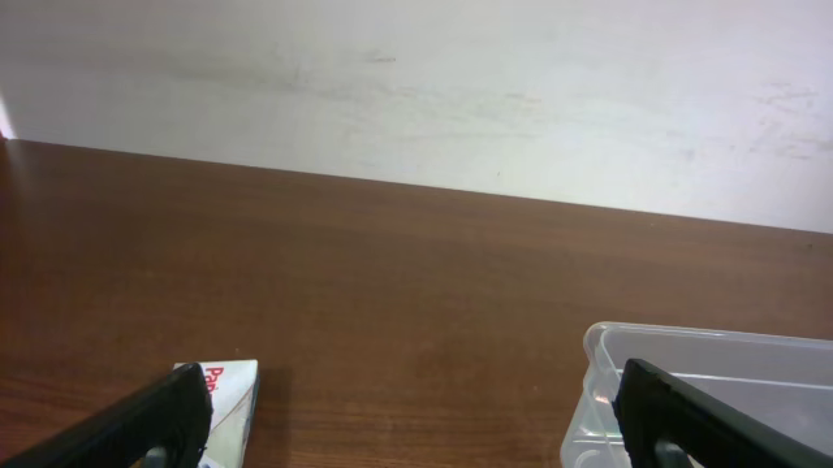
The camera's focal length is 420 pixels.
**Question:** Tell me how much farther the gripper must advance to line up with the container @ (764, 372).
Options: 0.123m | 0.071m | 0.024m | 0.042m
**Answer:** 0.123m

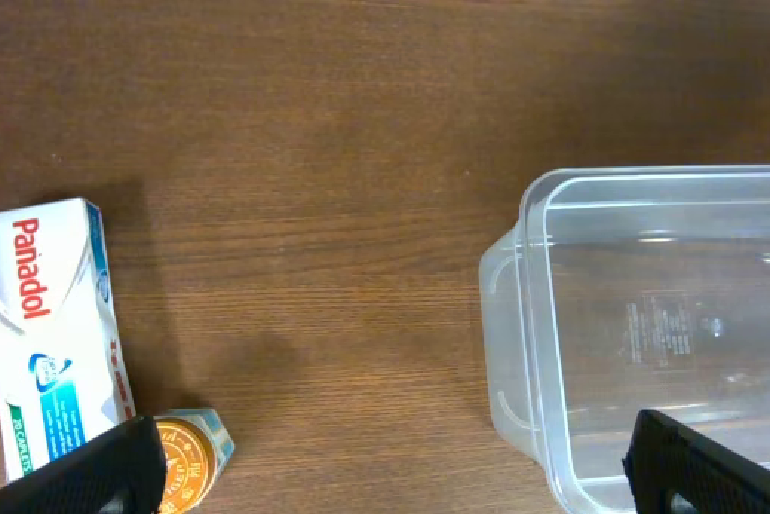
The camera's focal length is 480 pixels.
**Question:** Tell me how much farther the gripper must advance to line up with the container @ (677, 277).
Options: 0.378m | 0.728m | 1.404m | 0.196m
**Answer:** 0.196m

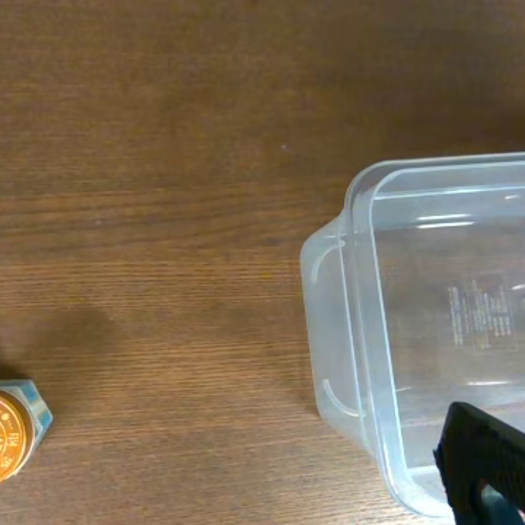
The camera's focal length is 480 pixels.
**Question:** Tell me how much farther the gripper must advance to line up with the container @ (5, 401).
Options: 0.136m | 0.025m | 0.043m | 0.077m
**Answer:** 0.077m

